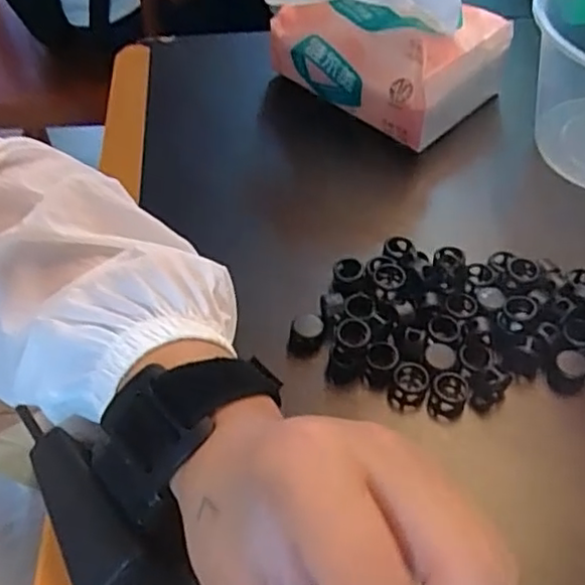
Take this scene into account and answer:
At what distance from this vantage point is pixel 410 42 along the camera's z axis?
0.407 meters

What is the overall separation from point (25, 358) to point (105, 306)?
0.041 m

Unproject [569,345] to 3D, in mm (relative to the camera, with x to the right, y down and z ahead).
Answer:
(135, 26, 314)

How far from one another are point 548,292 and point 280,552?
216mm

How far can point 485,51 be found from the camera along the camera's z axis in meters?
0.419

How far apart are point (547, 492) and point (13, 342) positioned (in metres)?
0.237

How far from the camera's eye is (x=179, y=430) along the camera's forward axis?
222mm

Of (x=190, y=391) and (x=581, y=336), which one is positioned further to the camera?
(x=581, y=336)

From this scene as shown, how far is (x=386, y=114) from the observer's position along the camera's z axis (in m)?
0.418

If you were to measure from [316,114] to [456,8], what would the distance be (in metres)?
0.120

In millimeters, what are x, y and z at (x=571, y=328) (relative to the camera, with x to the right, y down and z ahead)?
(137, 18, 317)

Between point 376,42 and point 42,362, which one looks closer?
point 42,362

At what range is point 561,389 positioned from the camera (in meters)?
0.308

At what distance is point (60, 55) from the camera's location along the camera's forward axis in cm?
101.3

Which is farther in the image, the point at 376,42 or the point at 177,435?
the point at 376,42

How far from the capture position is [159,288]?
27.3 centimetres

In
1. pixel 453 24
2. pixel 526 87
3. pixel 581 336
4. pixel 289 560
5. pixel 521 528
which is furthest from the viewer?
pixel 526 87

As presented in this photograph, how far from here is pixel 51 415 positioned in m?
0.274

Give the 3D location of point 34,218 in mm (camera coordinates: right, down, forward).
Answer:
(-110, -31, 285)

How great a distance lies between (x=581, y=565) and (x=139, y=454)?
0.597 feet

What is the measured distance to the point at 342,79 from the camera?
42.8 centimetres

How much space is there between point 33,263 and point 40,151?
0.256 feet

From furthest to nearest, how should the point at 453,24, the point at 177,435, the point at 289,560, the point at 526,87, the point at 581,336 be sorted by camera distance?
the point at 526,87 → the point at 453,24 → the point at 581,336 → the point at 177,435 → the point at 289,560
